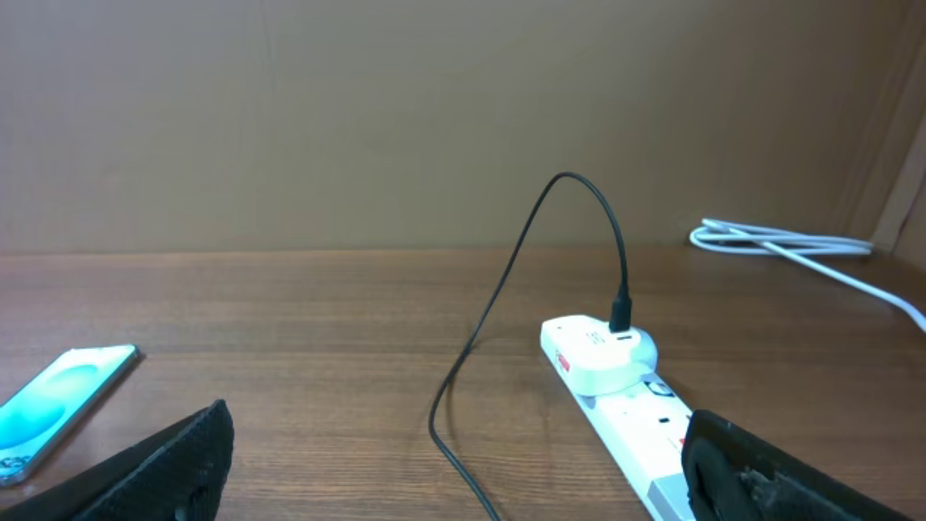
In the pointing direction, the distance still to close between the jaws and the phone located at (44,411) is 202 millimetres.
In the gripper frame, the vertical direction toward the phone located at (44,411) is down.
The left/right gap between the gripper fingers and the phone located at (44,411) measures 319 millimetres to the left.
